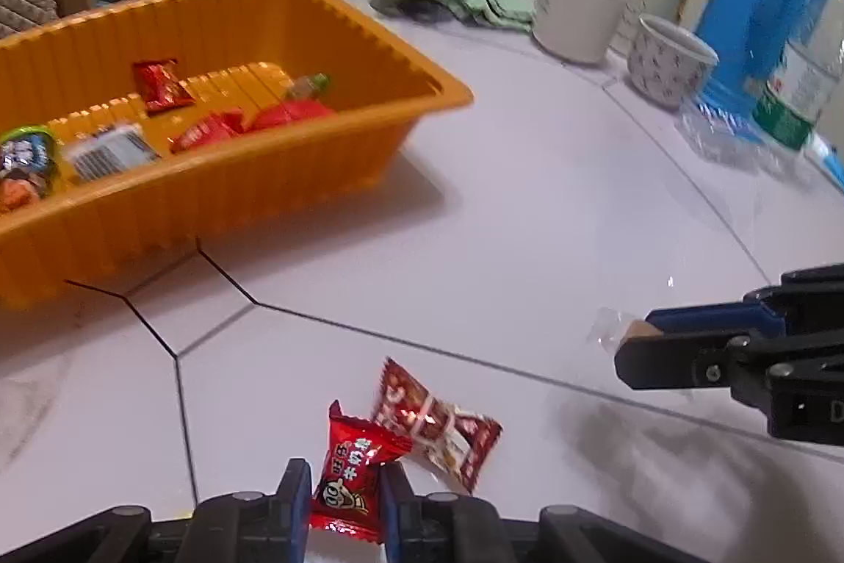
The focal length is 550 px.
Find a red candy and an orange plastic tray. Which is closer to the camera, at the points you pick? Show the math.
Red candy: pixel (359, 445), depth ≈ 15.6 cm
Orange plastic tray: pixel (241, 40), depth ≈ 35.4 cm
Compare the depths: 15.6 < 35.4
Answer: red candy
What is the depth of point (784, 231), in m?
0.35
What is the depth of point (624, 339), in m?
0.18
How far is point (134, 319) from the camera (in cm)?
23.5
